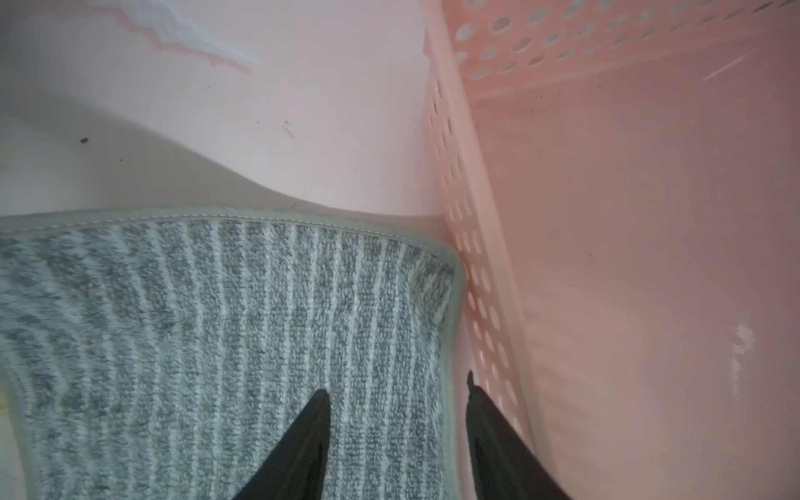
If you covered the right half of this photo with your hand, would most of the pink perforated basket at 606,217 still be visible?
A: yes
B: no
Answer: B: no
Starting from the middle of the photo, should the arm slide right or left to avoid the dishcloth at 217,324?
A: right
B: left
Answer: A: right
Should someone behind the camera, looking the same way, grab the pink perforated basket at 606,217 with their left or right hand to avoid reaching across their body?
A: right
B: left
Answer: A: right
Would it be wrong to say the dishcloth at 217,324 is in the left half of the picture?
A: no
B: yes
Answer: A: no
